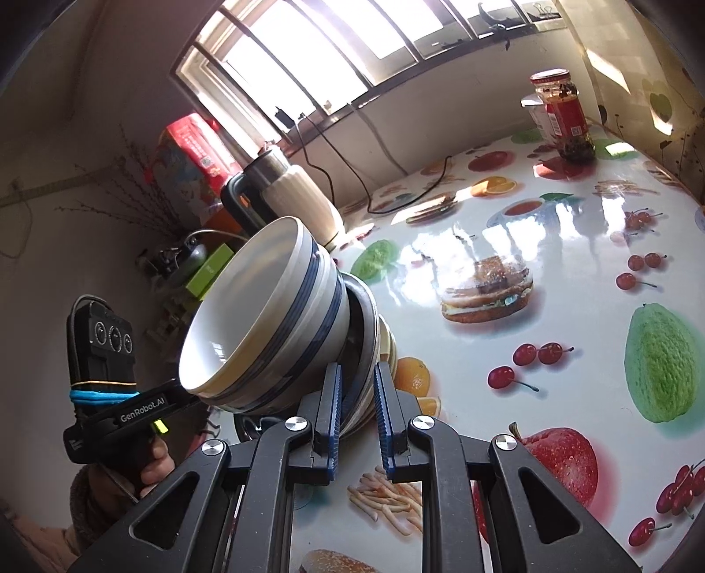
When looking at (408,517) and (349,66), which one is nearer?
(408,517)

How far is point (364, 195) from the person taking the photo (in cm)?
67.1

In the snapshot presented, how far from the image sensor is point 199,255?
0.598 meters

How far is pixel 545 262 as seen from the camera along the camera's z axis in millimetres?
206

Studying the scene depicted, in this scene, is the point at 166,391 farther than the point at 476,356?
No

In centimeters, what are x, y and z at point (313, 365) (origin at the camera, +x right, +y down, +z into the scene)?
(-1.7, 2.8, 11.2)

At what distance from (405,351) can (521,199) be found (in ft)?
0.802

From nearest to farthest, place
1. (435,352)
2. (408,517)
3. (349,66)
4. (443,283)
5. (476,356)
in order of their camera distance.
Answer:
1. (408,517)
2. (476,356)
3. (435,352)
4. (443,283)
5. (349,66)

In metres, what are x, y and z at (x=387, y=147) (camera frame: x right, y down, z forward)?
(0.085, -0.367, 0.580)

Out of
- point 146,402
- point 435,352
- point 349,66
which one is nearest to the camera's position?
point 146,402

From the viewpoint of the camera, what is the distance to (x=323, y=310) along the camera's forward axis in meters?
0.116

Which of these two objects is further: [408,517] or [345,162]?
[345,162]

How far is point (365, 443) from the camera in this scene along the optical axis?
205mm

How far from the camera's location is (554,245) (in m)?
0.208

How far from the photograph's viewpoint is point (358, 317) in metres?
0.138

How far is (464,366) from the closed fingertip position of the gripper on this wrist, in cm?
11.4

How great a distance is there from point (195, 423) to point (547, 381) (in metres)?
0.537

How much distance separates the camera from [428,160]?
1.861 ft

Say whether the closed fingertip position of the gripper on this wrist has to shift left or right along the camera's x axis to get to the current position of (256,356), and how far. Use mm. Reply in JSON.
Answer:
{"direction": "left", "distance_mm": 36}

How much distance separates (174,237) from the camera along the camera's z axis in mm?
862

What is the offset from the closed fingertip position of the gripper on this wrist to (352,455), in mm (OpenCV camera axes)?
(-1, 94, 73)

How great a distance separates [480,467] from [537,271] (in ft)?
0.691

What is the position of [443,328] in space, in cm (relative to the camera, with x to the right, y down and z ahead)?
(8.4, 2.6, 23.8)

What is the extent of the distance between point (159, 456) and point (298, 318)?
17.0 centimetres

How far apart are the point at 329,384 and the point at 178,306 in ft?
3.258

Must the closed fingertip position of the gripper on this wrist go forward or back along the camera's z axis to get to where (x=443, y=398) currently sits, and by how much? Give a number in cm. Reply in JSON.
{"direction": "forward", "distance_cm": 6.2}

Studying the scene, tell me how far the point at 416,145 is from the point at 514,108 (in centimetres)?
25.6
